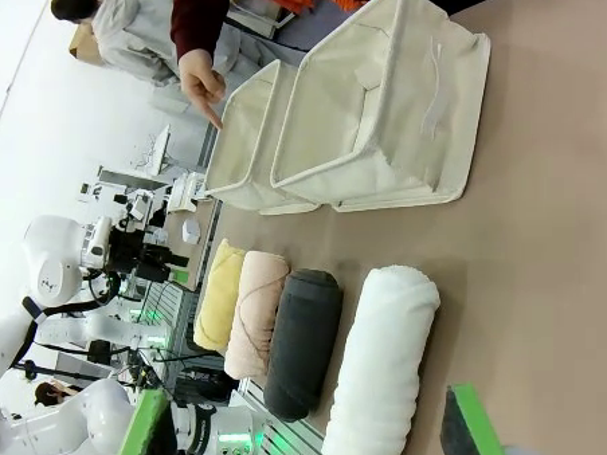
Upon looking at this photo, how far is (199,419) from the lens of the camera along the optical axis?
1.05 m

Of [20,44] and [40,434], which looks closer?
[40,434]

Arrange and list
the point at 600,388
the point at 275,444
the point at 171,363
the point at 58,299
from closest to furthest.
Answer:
the point at 600,388
the point at 58,299
the point at 275,444
the point at 171,363

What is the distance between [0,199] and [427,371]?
5153mm

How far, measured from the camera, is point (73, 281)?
0.86m

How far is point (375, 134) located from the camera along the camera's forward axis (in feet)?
1.51

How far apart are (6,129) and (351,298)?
5.02 meters

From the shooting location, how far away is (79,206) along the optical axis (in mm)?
4777

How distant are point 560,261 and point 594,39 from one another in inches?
8.96

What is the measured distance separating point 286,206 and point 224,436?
0.57m

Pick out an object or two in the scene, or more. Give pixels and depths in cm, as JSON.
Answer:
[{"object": "white towel", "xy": [384, 364], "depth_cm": 45.7}]

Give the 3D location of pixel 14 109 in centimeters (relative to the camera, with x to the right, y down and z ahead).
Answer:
(-301.4, -129.4, 439.3)

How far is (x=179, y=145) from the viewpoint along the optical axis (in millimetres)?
4660

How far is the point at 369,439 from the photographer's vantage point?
1.461 ft

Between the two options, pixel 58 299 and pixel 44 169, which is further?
pixel 44 169

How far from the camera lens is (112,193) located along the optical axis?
483.4cm

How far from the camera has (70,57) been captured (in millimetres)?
4593

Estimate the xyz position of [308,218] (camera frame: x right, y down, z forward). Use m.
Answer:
(0.008, -0.016, 0.837)
